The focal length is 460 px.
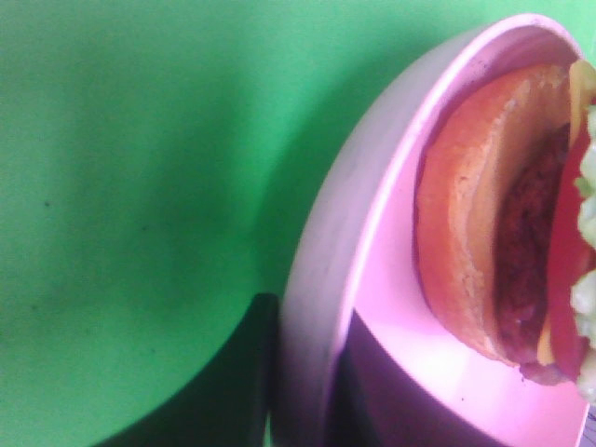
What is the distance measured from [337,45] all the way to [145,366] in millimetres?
113

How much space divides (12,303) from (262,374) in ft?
0.228

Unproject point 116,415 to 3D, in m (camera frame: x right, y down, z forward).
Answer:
(-0.051, 0.059, 0.132)

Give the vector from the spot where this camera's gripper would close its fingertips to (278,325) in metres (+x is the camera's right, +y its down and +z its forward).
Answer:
(-0.004, -0.005, -0.017)

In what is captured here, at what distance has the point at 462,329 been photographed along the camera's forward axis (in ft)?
0.501

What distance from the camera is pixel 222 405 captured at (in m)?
0.069

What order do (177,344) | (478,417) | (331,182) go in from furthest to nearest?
(478,417)
(177,344)
(331,182)

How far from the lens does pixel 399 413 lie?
0.070 meters

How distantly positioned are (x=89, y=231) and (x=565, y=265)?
125 millimetres

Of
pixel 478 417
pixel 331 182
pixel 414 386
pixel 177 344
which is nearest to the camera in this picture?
pixel 414 386

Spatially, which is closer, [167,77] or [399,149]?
[399,149]

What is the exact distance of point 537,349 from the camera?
138 mm

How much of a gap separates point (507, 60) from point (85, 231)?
133mm

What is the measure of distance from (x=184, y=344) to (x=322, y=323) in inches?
2.51

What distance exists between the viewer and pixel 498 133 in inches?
5.40

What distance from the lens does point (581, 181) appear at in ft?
0.388

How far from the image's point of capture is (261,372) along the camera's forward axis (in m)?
0.082

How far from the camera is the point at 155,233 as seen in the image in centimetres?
12.8

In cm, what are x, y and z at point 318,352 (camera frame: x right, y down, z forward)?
(0.4, 2.9, 9.2)

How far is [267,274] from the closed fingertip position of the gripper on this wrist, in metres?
0.033

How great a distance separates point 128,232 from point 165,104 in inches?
1.39

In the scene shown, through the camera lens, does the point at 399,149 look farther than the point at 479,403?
No

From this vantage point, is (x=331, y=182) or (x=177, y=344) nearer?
(x=331, y=182)

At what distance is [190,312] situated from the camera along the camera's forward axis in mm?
138

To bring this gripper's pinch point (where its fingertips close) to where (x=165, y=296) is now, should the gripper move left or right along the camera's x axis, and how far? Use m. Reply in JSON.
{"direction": "left", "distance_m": 0.038}

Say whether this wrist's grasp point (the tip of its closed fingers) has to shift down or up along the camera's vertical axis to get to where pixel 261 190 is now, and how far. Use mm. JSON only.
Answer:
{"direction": "up", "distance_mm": 36}

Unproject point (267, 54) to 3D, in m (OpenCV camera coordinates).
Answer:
(-0.009, -0.045, 0.137)
